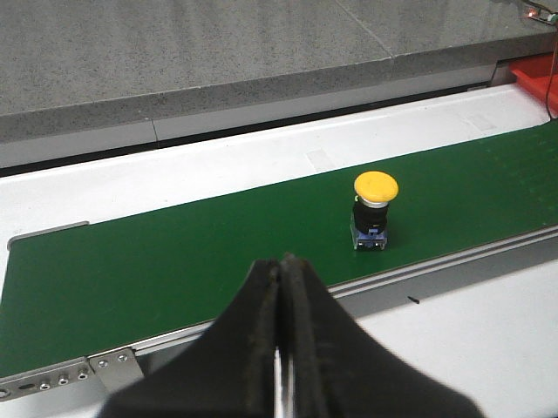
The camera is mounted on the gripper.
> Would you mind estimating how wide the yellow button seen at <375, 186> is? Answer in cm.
4cm
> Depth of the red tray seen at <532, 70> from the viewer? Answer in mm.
757mm
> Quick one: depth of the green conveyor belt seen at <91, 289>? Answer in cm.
39cm
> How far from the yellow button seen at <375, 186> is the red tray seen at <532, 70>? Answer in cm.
56cm
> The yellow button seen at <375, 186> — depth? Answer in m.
0.38m
